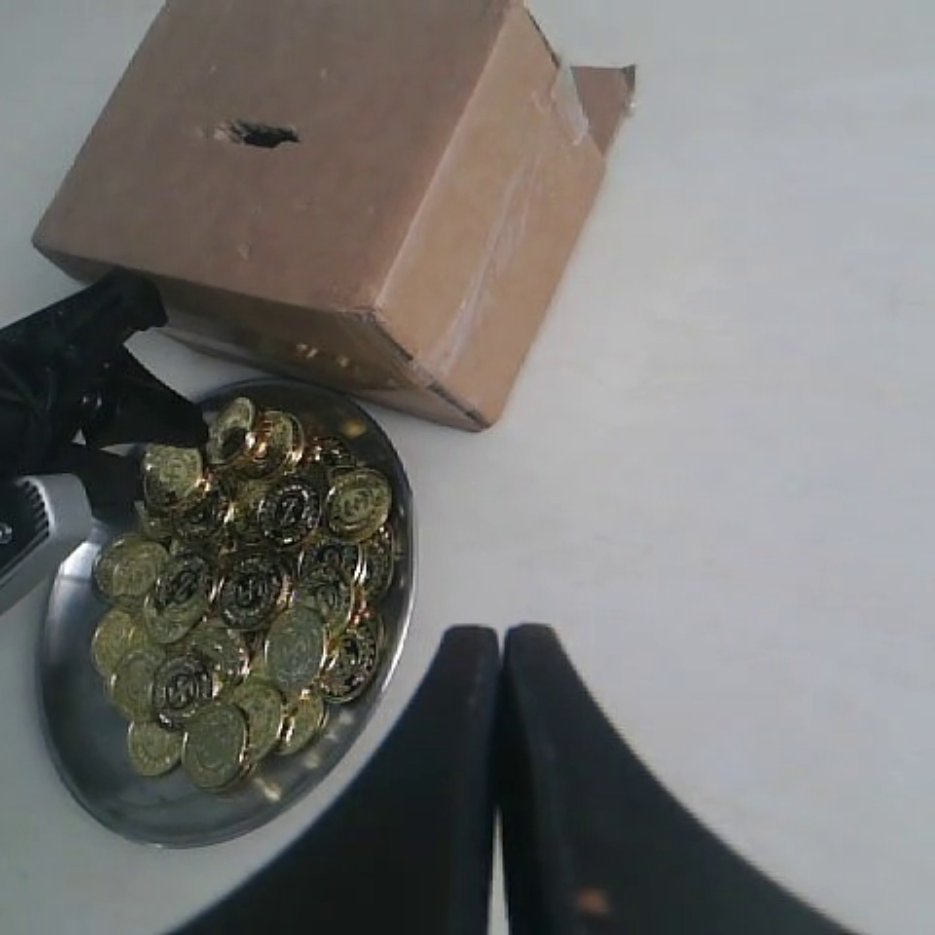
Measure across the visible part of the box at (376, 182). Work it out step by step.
True size: about 21.7 cm
Endpoints: (124, 74), (565, 263)
Size in pixels = sqrt((565 - 124)^2 + (263 - 74)^2) = 480 px
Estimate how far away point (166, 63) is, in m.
0.43
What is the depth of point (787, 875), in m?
0.31
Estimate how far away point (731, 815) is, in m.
0.32
